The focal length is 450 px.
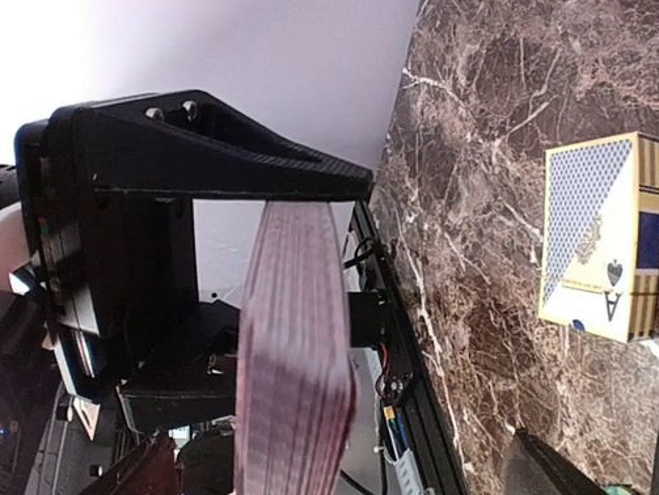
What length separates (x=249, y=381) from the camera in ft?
0.194

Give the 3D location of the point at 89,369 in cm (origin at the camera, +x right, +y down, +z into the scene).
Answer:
(-8.3, 4.3, 13.7)

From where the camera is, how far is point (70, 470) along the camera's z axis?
12.580ft

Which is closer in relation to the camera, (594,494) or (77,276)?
(594,494)

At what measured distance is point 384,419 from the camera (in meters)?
0.483

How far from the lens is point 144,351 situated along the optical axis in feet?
0.487

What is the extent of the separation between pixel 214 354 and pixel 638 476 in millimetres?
197

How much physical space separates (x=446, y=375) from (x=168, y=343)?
0.866 ft

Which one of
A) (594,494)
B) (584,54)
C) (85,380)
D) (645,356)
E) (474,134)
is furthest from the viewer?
(474,134)

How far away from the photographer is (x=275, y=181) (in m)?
0.108

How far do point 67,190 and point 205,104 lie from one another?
52mm

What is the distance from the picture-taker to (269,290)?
72 mm

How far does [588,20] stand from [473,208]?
16.7cm

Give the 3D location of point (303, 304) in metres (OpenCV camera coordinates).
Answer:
(-0.004, 0.009, 0.069)

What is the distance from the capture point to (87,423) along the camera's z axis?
4431 mm

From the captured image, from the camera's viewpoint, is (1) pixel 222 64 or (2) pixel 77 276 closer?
(2) pixel 77 276

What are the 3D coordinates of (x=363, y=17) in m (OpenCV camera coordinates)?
(0.038, -0.266, 0.472)

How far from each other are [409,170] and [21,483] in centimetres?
43.3

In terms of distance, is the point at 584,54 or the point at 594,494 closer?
the point at 594,494

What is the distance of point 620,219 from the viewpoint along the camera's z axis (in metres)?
0.165

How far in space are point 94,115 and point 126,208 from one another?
0.114ft

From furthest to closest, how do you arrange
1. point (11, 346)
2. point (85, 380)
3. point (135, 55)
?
point (135, 55) → point (85, 380) → point (11, 346)

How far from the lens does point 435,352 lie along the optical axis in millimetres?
381
